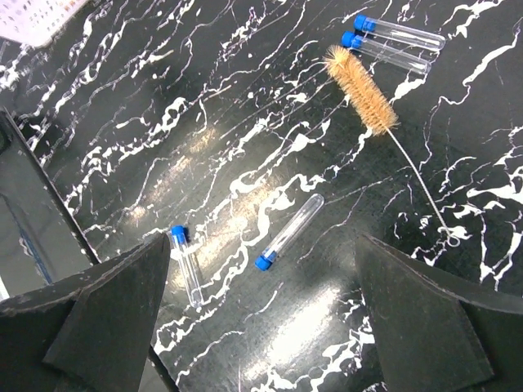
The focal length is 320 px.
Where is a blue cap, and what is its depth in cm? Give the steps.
Pixel: (364, 24)
Edge pixels: (354, 20), (375, 27)
Size in pixels = sqrt((375 - 354)**2 + (27 - 20)**2) = 22 px
Physical size ~ 2.1 cm
Distance = focal length * physical size / size in pixels = 320 * 2.1 / 22 = 30.5 cm
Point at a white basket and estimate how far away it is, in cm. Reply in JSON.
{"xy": [29, 22], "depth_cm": 43.0}
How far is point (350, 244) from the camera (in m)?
0.284
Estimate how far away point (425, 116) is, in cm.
28.4
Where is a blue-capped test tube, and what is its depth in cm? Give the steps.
Pixel: (185, 257)
Edge pixels: (175, 226), (200, 305)
Size in pixels = sqrt((200 - 175)**2 + (305 - 226)**2) = 83 px
Physical size ~ 8.3 cm
Distance = focal length * physical size / size in pixels = 320 * 8.3 / 83 = 32.0 cm
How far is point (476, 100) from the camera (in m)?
0.273
